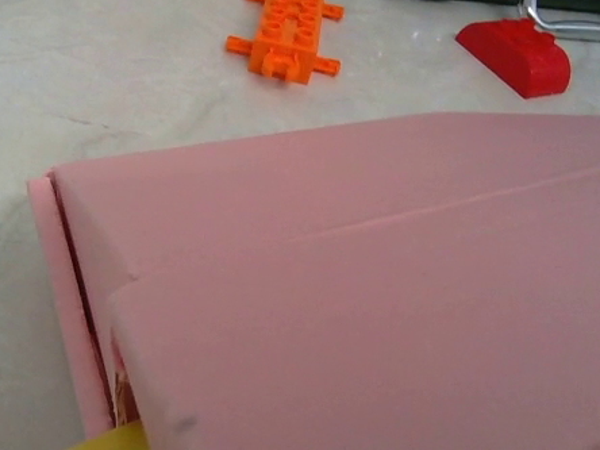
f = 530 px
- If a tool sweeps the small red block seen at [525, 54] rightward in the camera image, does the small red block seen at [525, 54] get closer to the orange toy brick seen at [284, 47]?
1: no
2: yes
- 1: no
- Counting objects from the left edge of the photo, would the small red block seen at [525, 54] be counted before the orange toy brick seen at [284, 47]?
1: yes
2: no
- 2: no
